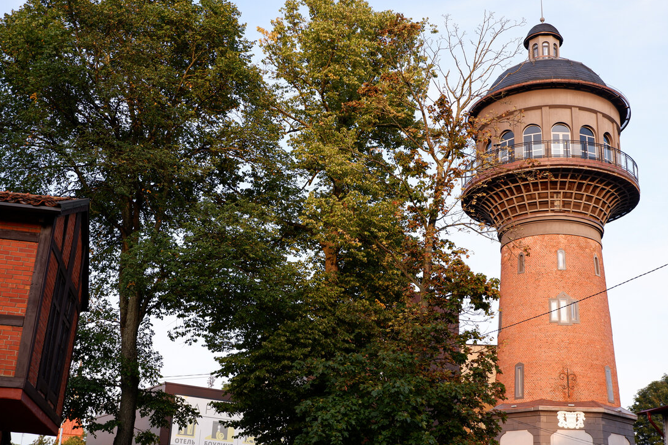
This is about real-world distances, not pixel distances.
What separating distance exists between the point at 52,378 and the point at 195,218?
864cm

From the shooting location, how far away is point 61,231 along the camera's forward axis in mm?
15752

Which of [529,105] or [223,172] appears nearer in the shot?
[223,172]

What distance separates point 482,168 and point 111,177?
43.7 ft

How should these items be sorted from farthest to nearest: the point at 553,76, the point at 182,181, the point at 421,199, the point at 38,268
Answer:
the point at 553,76
the point at 182,181
the point at 421,199
the point at 38,268

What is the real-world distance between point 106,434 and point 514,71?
36916 millimetres

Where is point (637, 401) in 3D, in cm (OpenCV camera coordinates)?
(2379, 1408, 5319)

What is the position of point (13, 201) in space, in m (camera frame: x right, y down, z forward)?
(-6.57, -0.44, 14.10)

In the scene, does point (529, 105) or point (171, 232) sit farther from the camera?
point (529, 105)

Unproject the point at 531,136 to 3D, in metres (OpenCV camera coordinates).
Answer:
(10.07, -4.39, 34.64)

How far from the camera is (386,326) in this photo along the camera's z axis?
968 inches

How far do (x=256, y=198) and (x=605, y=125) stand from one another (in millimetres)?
18882

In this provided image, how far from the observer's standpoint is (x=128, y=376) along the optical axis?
24354 mm

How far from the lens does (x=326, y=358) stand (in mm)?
23417

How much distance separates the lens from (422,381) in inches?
717

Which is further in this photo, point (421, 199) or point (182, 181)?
point (182, 181)

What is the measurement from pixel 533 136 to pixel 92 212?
70.3 feet

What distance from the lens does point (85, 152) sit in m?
24.1

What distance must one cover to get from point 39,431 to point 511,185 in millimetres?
24368

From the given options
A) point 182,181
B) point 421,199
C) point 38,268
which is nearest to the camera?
point 38,268

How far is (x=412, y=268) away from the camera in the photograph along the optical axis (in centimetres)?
2232

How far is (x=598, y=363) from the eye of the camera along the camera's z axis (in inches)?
1234

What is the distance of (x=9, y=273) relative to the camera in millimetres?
14175
